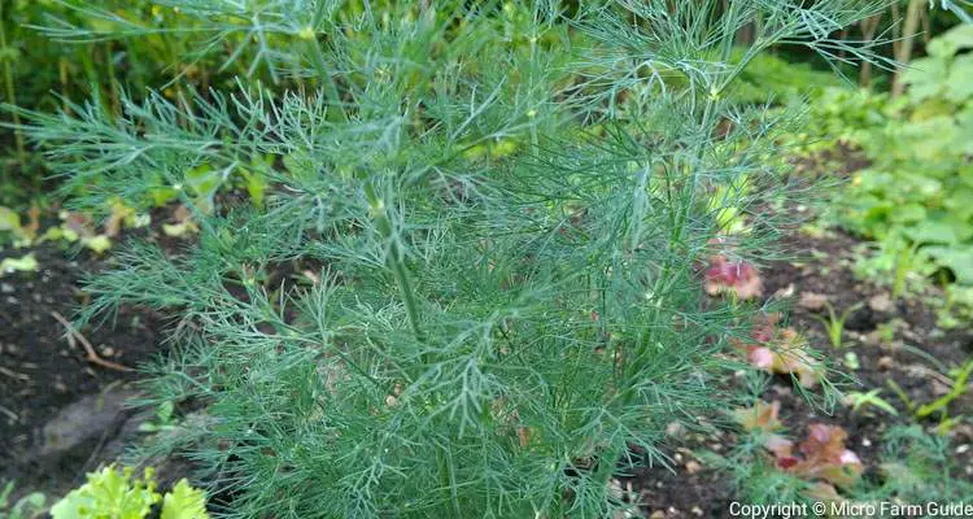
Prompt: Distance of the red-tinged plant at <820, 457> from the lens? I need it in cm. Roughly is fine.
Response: Estimated at 128 centimeters.

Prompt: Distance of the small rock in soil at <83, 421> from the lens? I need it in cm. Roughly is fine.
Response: Estimated at 138 centimeters.

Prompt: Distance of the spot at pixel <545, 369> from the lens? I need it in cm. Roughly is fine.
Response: Estimated at 98 centimeters.

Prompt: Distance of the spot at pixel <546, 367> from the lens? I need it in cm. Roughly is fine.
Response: Estimated at 98 centimeters.

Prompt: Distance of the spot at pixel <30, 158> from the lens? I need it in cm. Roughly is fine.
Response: Estimated at 179 centimeters.

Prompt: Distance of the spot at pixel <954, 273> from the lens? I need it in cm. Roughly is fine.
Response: Estimated at 164 centimeters.

